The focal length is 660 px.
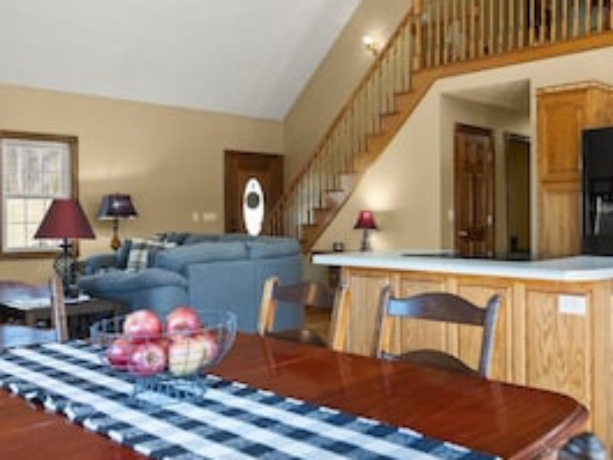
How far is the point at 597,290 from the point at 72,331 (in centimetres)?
368

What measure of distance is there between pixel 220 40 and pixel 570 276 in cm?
674

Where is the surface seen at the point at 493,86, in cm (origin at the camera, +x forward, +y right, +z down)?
(638, 189, -143)

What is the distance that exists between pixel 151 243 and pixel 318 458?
5.75 meters

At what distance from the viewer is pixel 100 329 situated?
1.73 m

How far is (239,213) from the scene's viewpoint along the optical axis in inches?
380

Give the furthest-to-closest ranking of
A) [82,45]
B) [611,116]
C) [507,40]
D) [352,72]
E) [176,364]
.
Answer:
[352,72] → [82,45] → [507,40] → [611,116] → [176,364]

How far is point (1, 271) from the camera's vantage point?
25.8 ft

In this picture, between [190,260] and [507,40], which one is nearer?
[190,260]

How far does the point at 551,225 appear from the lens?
5.29 metres

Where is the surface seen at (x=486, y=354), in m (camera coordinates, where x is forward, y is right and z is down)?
(1.63, 0.46, 0.32)

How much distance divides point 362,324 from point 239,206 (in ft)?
20.1

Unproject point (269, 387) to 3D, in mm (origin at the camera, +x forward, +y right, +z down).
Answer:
(1477, -73, 345)

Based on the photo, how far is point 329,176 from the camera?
8.64 metres

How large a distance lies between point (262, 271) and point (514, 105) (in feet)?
12.2

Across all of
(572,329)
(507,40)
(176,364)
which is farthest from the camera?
(507,40)

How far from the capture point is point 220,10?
318 inches

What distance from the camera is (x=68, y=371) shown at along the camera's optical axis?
1.69 metres

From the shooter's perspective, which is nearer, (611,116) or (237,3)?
(611,116)

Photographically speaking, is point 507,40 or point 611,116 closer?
point 611,116

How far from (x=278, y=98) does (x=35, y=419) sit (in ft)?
28.7

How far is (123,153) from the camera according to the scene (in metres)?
8.64

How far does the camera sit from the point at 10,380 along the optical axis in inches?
63.4
